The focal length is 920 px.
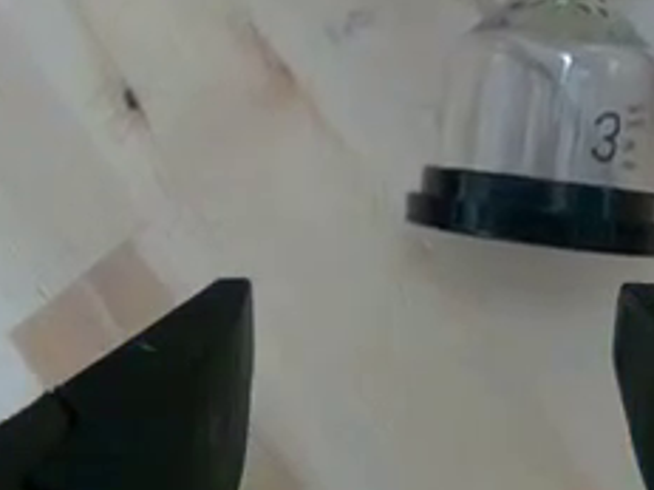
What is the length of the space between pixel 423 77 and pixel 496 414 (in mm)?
71

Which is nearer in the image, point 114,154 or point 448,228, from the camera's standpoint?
point 448,228

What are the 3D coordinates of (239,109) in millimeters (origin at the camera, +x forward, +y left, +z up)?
(201, 19, 30)

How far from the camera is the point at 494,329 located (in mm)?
190

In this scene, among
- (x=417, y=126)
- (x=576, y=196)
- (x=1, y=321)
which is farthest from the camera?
(x=1, y=321)

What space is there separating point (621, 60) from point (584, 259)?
0.162 ft

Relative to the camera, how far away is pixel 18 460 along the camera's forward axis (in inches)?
2.60

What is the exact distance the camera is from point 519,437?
190 millimetres

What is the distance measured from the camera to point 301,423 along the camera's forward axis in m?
0.201

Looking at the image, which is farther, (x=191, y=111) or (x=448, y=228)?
(x=191, y=111)

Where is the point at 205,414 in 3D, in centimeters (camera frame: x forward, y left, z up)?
(8.5, 1.1, -1.5)

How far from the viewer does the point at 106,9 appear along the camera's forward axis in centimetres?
20.8

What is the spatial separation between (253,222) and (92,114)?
0.046 meters

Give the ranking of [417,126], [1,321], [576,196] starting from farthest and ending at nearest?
1. [1,321]
2. [417,126]
3. [576,196]

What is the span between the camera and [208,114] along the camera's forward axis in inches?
8.00

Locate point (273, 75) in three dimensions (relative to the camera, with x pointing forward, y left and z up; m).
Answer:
(0.199, 0.012, 0.037)

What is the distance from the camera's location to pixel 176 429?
0.254 feet

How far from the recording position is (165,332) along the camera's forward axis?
0.300 ft

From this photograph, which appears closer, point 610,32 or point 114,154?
point 610,32

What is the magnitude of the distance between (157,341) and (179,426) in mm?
13

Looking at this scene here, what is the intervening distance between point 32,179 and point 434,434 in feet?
0.352

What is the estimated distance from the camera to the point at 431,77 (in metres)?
0.191

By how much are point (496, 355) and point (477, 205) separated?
0.050 m
